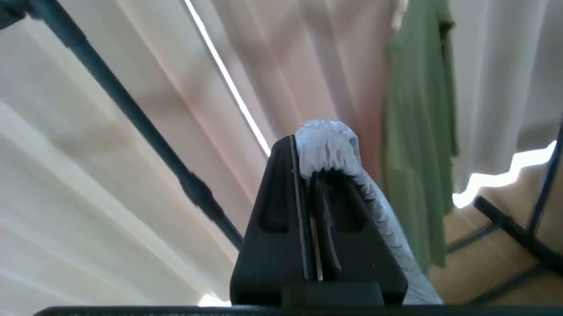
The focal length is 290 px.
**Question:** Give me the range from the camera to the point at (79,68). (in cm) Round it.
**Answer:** Depth: 50 cm.

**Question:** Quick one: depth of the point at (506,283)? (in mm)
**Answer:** 878 mm from the camera.

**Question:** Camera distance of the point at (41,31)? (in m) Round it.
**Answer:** The point at (41,31) sits about 0.44 m away.

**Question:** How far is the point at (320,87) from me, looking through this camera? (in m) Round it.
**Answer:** Around 0.68 m.

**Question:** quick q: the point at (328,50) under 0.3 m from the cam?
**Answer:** no

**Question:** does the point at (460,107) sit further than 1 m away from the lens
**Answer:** no

